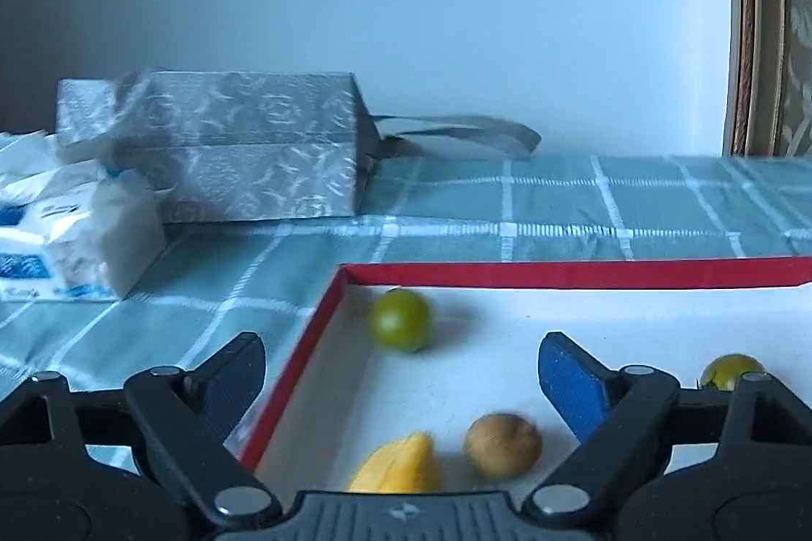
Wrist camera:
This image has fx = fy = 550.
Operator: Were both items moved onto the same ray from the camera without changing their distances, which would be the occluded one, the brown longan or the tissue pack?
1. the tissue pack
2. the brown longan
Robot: 1. the tissue pack
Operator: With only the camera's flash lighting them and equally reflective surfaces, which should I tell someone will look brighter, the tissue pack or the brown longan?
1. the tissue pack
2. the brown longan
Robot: 2. the brown longan
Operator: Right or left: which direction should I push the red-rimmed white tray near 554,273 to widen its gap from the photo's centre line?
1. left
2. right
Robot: 2. right
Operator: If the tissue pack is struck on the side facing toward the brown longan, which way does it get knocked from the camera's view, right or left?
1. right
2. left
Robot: 2. left
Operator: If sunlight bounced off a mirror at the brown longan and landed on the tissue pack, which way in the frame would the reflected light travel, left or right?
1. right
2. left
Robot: 2. left
